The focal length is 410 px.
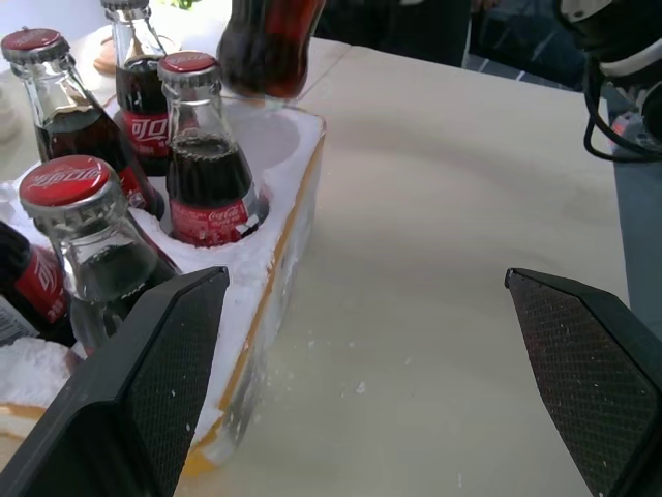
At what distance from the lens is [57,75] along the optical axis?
20.6 centimetres

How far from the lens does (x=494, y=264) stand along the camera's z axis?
1.169ft

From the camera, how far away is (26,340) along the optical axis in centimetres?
18.2

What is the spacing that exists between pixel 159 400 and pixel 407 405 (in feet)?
0.745

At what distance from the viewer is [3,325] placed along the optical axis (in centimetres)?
18.3

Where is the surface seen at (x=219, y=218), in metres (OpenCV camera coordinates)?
(-0.062, -0.017, 0.228)

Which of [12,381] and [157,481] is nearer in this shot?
[157,481]

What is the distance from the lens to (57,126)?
21.6 centimetres

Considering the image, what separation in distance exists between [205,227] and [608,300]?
0.650 ft

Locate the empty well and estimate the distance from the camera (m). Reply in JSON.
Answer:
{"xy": [277, 133], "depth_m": 0.303}

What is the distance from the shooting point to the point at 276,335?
294mm

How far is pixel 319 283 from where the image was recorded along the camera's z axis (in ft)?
1.078

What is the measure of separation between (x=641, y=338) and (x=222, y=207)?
0.198m

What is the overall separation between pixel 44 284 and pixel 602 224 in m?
0.464

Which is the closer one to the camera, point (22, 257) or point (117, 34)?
point (22, 257)

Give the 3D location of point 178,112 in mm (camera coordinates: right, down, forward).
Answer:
(-73, -66, 195)

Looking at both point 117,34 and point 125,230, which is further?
point 117,34

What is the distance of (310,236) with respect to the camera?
1.190 feet
